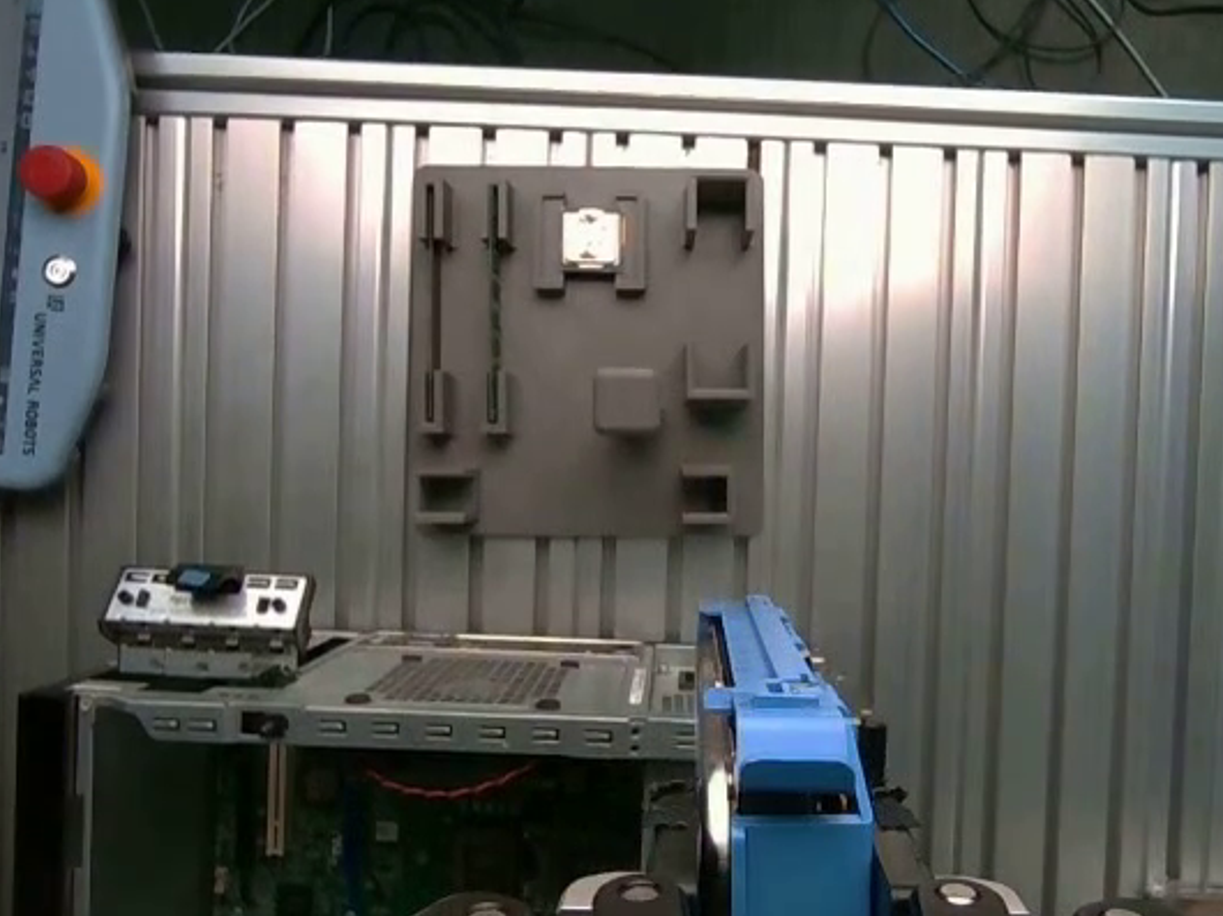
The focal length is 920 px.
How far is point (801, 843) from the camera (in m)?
0.13
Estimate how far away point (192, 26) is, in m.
1.33
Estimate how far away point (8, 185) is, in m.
0.50
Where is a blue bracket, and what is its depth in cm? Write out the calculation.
Position in the image: (804, 806)
Endpoints: (736, 805), (866, 791)
Apparent size = √((866 − 736)² + (805 − 791)²) = 131 px
Real size ≈ 2.0 cm
Distance = focal length × real size ÷ apparent size = 920 × 2.0 ÷ 131 = 14.0 cm
